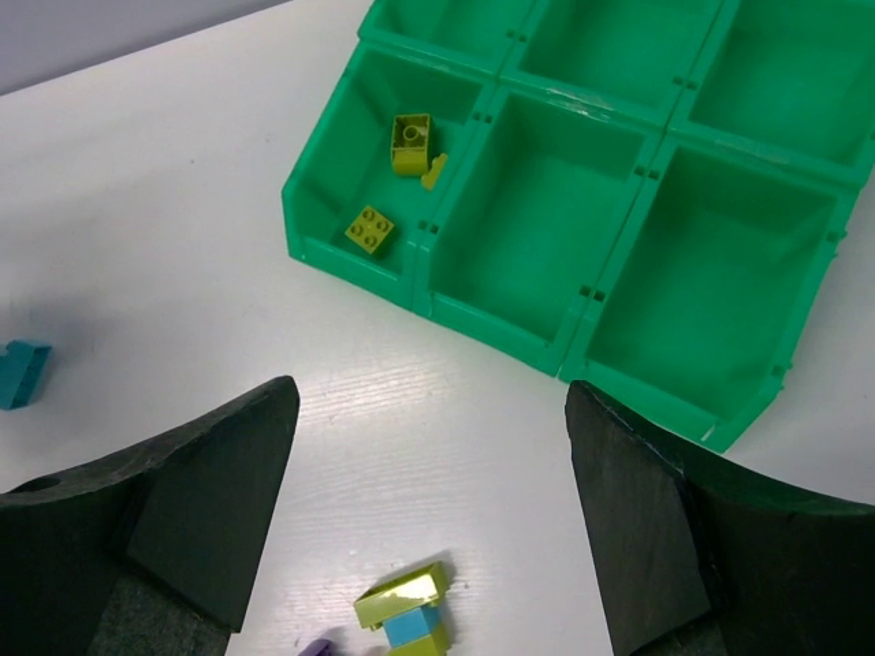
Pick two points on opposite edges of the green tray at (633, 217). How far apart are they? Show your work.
Physical size ≈ 36.1 cm
Edges: (363, 26), (837, 245)
Size in the image = √((837 − 363)² + (245 − 26)²) = 522 px
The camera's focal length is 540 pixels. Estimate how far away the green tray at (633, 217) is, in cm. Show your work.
Depth = focal length × physical size / size in the image = 540 × 36.1 / 522 = 37.3 cm
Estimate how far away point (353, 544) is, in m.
0.428
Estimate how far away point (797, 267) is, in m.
0.345
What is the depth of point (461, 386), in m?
0.432
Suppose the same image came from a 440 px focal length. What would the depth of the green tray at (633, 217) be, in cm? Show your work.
Depth = focal length × physical size / size in the image = 440 × 36.1 / 522 = 30.4 cm
